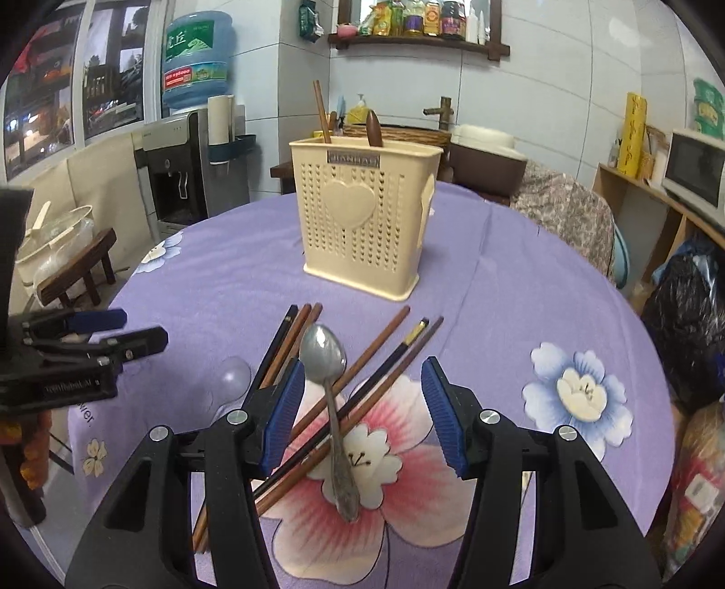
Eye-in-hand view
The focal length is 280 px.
- does the spot at pixel 316,123 exceed 40 cm in distance from the camera
Write 1 for yes and 0 for no.
- 1
- does the spot at pixel 269,250 exceed 20 cm in distance from the camera
Write 1 for yes and 0 for no.
- 1
- does the spot at pixel 578,190 exceed 40 cm in distance from the camera
Write 1 for yes and 0 for no.
- 1
- does the spot at pixel 580,169 exceed 40 cm in distance from the camera
Write 1 for yes and 0 for no.
- 1
- does the spot at pixel 505,490 exceed 10 cm in distance from the camera
Write 1 for yes and 0 for no.
- 0
